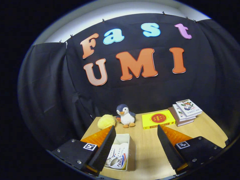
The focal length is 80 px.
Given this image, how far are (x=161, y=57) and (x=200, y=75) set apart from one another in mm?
518

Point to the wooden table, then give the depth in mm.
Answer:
(147, 147), 381 mm

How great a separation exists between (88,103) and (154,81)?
0.92 metres

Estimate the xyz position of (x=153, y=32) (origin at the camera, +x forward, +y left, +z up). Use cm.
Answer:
(57.3, -28.3, 66.7)

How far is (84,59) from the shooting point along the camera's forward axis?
908mm

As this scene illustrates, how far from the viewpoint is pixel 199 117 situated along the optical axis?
423mm

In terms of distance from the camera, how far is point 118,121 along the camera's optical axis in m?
0.70

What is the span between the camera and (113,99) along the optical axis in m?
0.97

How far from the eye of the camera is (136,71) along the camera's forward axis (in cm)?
77.0

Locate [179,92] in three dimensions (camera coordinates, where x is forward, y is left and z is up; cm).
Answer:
(71.2, -62.5, -3.0)

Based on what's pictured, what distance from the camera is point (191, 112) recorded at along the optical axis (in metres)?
0.45

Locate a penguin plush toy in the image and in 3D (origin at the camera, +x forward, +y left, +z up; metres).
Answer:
(126,115), at (0.648, -0.045, -0.245)

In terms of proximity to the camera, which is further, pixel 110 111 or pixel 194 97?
pixel 110 111

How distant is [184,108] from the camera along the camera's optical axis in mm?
526

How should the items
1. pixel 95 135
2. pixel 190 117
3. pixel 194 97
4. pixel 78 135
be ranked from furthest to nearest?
1. pixel 78 135
2. pixel 194 97
3. pixel 190 117
4. pixel 95 135

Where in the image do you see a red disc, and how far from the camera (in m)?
(158, 119), 0.590 m

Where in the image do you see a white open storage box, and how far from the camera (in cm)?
(130, 150), 29.5 cm

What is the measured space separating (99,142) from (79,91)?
1106mm

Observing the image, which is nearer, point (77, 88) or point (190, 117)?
point (190, 117)

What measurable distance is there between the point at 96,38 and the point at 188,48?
1.02 m

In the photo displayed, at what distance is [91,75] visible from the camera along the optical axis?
0.95m

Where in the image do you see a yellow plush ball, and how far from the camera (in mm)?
(106, 122), 643 mm
